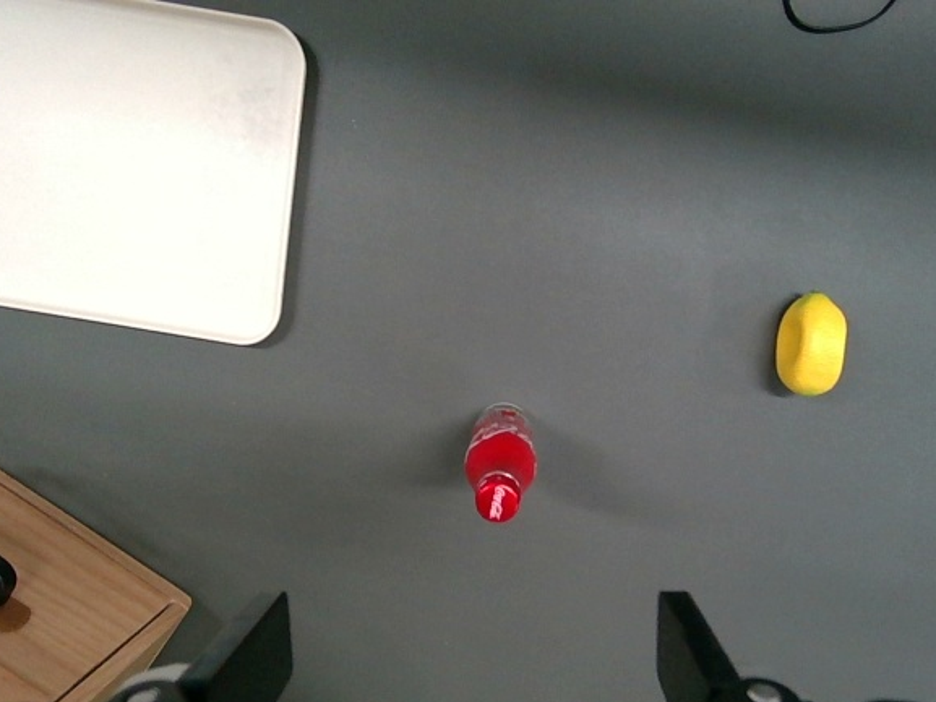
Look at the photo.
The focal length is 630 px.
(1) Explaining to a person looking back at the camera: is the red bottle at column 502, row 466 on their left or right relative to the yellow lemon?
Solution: Right.
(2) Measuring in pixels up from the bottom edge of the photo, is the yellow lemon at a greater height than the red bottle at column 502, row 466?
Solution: Yes.
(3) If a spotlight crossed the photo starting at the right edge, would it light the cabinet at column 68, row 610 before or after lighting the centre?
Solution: After.
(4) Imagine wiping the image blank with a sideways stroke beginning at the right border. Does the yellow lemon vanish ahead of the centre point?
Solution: Yes.
